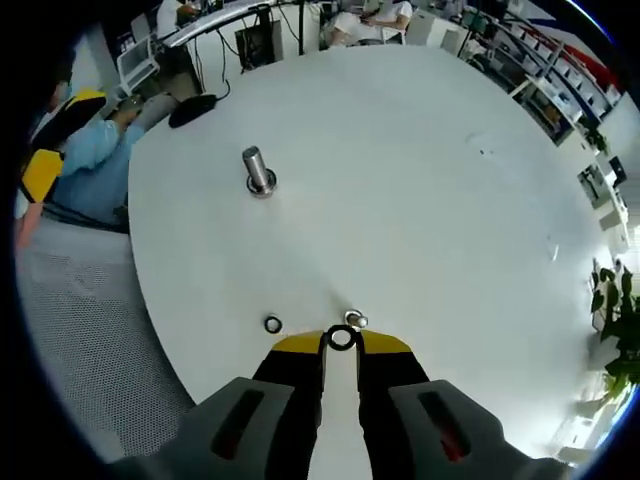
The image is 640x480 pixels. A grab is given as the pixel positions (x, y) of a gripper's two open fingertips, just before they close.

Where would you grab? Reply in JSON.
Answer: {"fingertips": [[236, 177], [279, 162]]}

